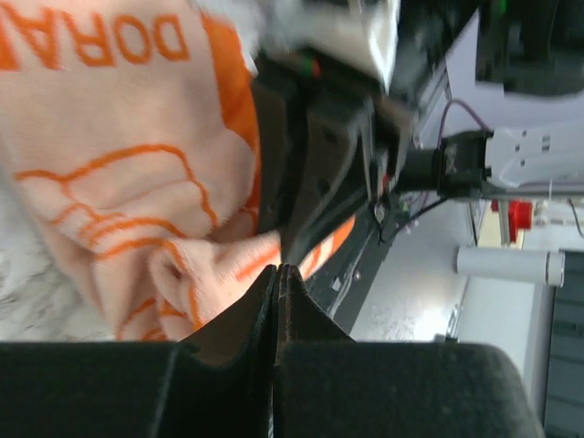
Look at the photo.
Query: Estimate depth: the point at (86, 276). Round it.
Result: 8 in
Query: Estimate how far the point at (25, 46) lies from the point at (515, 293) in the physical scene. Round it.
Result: 110 in
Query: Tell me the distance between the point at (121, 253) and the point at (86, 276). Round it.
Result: 1 in
